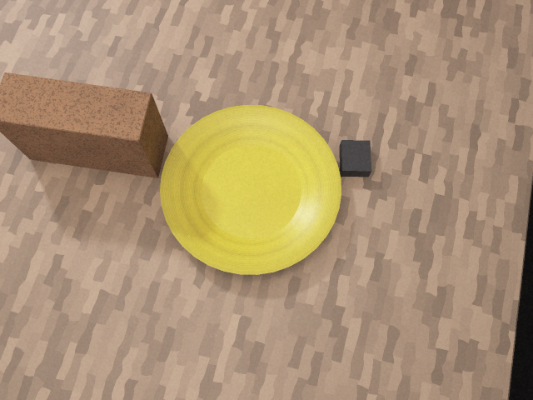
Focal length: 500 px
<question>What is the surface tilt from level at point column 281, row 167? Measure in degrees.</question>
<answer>0</answer>
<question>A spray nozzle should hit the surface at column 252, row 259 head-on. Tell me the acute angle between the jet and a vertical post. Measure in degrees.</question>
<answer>23</answer>
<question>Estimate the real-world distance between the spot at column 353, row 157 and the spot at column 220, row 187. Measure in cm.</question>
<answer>14.3</answer>
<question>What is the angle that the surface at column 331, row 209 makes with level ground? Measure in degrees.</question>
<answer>23</answer>
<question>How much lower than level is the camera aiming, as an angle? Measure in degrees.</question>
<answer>71</answer>
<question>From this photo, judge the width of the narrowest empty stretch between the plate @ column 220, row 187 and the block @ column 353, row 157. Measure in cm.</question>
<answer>0.6</answer>
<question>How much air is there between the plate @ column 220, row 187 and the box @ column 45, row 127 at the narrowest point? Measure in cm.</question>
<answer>0.8</answer>
